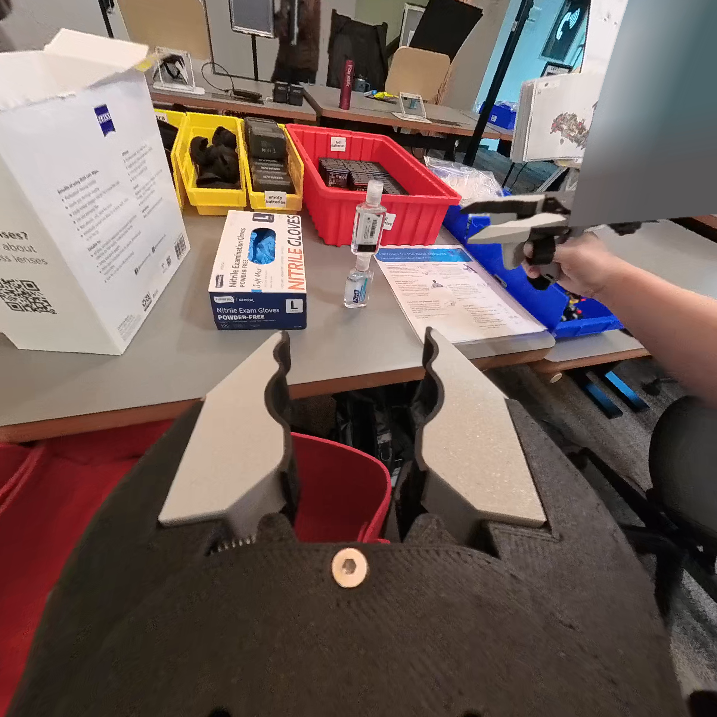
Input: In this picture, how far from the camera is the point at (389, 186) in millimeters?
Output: 727
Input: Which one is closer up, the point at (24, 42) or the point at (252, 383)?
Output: point at (252, 383)
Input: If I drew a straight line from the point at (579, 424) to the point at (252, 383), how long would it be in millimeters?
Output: 1691
